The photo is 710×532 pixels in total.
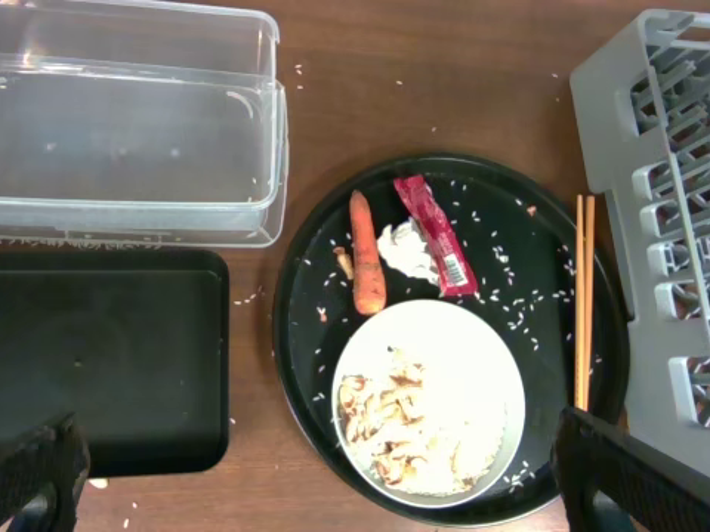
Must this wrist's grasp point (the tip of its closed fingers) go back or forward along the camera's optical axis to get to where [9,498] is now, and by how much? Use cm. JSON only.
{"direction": "back", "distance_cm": 2.6}

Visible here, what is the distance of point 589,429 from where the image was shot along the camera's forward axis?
8.7cm

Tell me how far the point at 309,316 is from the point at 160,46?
0.298 meters

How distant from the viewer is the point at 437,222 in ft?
1.626

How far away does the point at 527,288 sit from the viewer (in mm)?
519

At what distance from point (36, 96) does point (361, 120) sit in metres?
0.334

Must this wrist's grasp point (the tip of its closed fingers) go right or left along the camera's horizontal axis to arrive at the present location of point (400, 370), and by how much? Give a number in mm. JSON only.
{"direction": "right", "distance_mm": 49}

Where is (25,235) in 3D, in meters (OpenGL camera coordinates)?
(-0.304, 0.028, -0.422)

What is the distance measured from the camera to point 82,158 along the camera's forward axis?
45.2cm

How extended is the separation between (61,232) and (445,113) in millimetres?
423

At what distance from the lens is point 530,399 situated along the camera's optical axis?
1.611ft

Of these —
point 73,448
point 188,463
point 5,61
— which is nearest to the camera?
point 73,448

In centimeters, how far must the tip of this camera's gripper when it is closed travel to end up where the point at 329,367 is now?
36.6

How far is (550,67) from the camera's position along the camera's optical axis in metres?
0.606

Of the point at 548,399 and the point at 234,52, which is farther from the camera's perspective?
the point at 548,399

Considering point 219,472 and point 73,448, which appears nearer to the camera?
point 73,448

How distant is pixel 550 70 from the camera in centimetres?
60.5

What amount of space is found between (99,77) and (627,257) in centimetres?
57.7

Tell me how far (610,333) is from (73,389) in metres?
0.528

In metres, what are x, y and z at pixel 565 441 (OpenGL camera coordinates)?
(0.040, -0.034, -0.095)

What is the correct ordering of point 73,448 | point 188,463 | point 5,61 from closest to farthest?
point 73,448 < point 188,463 < point 5,61

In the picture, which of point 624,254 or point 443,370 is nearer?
point 443,370

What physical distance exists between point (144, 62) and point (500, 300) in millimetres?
439

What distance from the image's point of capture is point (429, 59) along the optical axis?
57.0 cm

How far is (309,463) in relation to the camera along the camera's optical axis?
1.428 ft

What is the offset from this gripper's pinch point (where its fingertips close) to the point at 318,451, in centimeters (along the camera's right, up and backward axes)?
(-2.5, -12.9, -32.3)

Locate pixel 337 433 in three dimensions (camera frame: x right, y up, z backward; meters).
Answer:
(-0.016, -0.150, -0.429)
